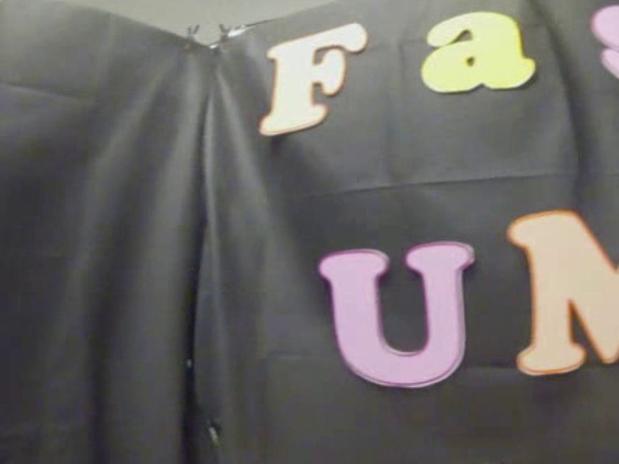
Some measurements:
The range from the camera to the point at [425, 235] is 89.4 centimetres.
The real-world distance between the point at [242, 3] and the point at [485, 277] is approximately 130.5 centimetres.
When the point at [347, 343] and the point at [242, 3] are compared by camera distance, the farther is the point at [242, 3].
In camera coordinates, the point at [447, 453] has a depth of 74.9 centimetres.
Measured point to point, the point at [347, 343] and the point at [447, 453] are 33.3 centimetres apart.
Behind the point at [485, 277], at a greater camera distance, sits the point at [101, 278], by 14.3 centimetres.
